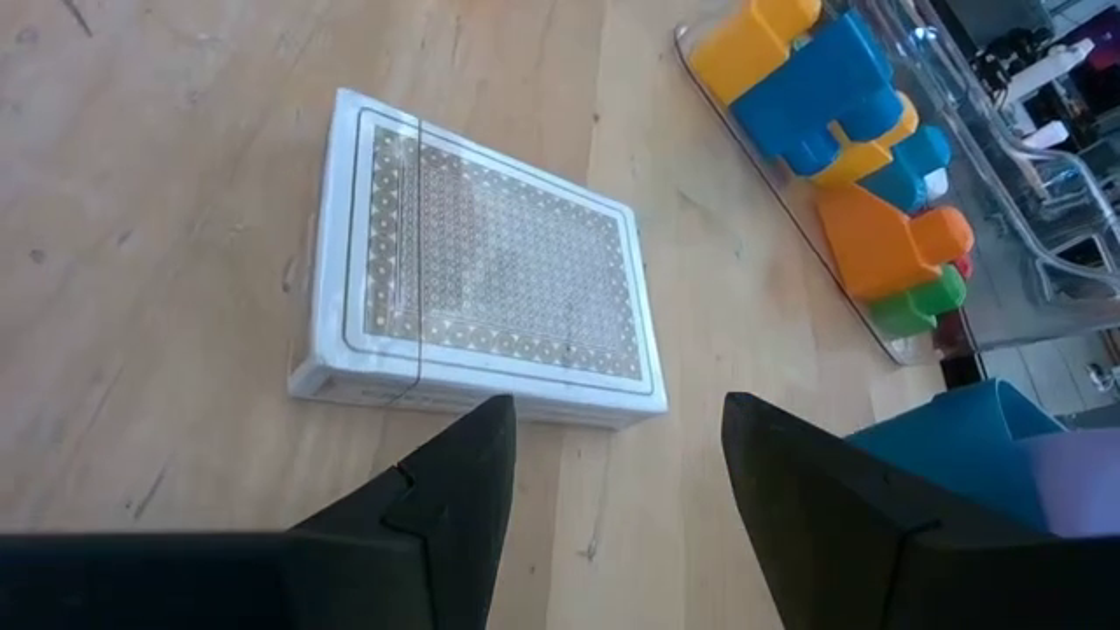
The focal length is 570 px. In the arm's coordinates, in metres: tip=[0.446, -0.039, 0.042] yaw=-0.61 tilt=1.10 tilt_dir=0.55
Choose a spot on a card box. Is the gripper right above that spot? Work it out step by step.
Card box: pixel (482, 287)
Where the gripper would land: (505, 468)
Offset right in the picture ≈ -0.022 m
Offset up in the picture ≈ 0.032 m
Picture right, in the arm's axes = (cos(yaw), sin(yaw)) = (cos(-0.61), sin(-0.61)) = (0.820, -0.573)
Picture up, in the arm's axes = (-sin(yaw), cos(yaw)) = (0.573, 0.820)
Move = offset right × picture right + offset up × picture up = -0.022 × (0.820, -0.573) + 0.032 × (0.573, 0.820) = (0.000, 0.039) m
New position = tip + move = (0.446, -0.039) + (0.000, 0.039) = (0.446, 0.000) m
Length of the move = √(0.000² + 0.039²) = 0.039 m
Lined up (within 0.02 m)? 0.039 ≥ 0.02, so no
